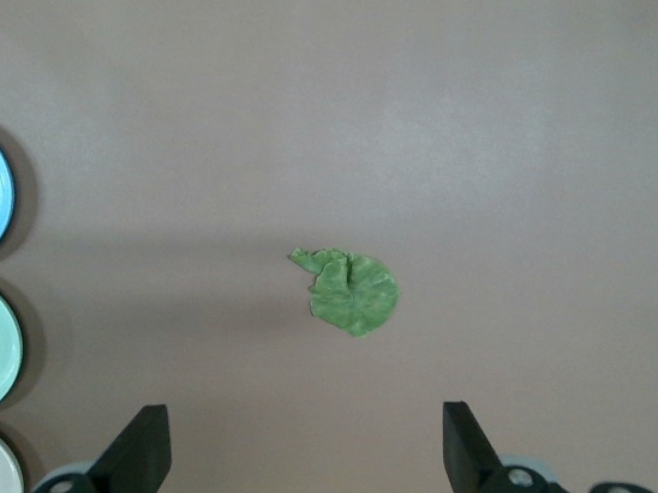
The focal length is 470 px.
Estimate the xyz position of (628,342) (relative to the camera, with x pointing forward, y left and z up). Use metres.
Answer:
(0.587, -0.385, -0.124)

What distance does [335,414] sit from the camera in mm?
617

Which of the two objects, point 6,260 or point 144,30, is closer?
point 144,30

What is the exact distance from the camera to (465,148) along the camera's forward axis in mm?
567

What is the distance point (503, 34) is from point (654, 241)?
0.320m

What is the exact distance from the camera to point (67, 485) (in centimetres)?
10.6

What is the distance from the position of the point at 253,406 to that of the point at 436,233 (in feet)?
1.083

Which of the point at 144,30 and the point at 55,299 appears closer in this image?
the point at 144,30

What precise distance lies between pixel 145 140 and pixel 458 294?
17.32 inches

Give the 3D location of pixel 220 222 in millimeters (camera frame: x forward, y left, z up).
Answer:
(593, 138, 31)

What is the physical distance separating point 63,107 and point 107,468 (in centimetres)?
59.4

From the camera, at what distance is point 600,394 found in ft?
1.958

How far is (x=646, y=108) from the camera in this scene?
551mm

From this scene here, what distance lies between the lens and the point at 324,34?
0.559m

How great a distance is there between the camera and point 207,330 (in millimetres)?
611

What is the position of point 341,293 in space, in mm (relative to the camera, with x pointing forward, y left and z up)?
(595, -16, -60)

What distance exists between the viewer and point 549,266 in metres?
0.580

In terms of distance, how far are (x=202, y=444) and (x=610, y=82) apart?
0.698 meters

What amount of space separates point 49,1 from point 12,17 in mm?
51

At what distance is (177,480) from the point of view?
638mm

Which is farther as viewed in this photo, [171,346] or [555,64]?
[171,346]
